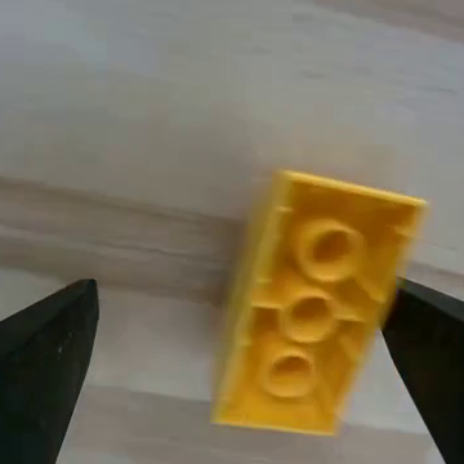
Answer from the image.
The camera is separated from the glossy yellow studded block near (321, 303) by 96 mm.
The sideways correction needed to align the end effector with the glossy yellow studded block near (321, 303) is 15 mm to the right.
